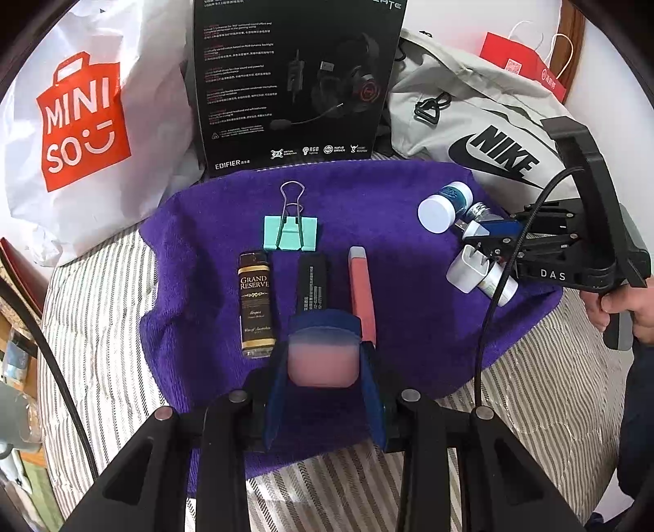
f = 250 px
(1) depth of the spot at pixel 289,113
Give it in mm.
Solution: 220
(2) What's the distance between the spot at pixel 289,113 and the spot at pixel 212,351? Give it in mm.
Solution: 237
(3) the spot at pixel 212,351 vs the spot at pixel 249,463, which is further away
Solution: spot at pixel 212,351
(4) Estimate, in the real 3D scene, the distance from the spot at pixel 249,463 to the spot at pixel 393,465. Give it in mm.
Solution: 89
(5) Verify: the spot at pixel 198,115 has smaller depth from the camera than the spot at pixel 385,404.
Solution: No
